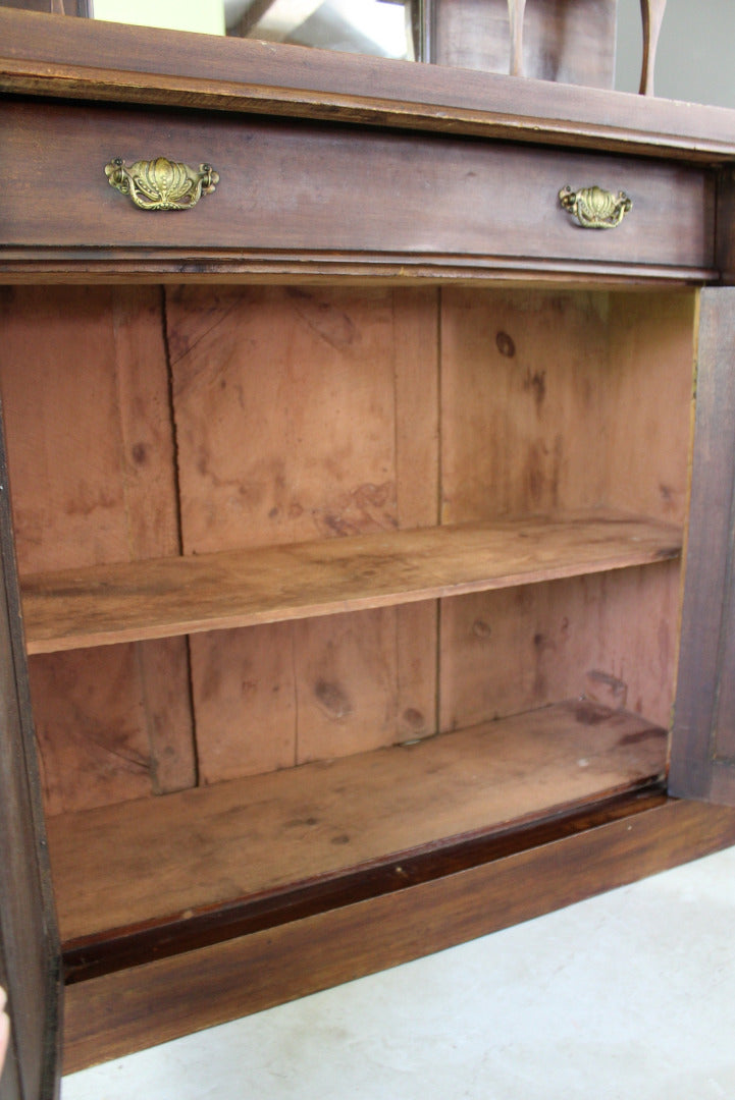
Operator: Identify the one closer to the camera: the ornate brass pull seen at <162, 182> or the dark stained wood trim seen at <335, 889>.
Robot: the ornate brass pull
Operator: Can you tell how far the scratched wood surface seen at <330, 574> is from the camera? Round it.
Robot: 1.5 m
Operator: Tell me the distance from the viewpoint to the spot at <418, 524>. Round it.
Robot: 1.8 m
Operator: Depth estimate for the spot at <189, 61>, please. Round it.
Robot: 1.1 m
Operator: What's the depth to the spot at <555, 919>? Round it.
Robot: 1.5 m
Operator: how far the dark stained wood trim seen at <335, 889> from the scratched wood surface seen at <330, 574>
Round it.
Robot: 0.4 m
Operator: Please tell me the depth of the spot at <62, 404> as seen from the camera. Round it.
Robot: 1.5 m
